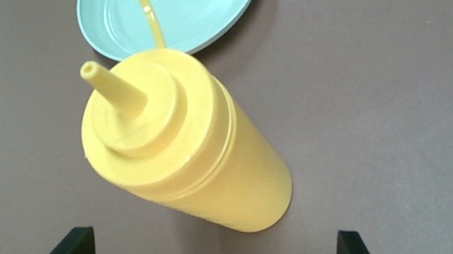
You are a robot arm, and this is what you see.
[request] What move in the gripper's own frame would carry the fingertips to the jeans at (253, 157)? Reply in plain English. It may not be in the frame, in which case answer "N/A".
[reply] N/A
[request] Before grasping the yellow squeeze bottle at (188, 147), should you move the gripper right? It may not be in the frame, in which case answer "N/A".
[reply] no
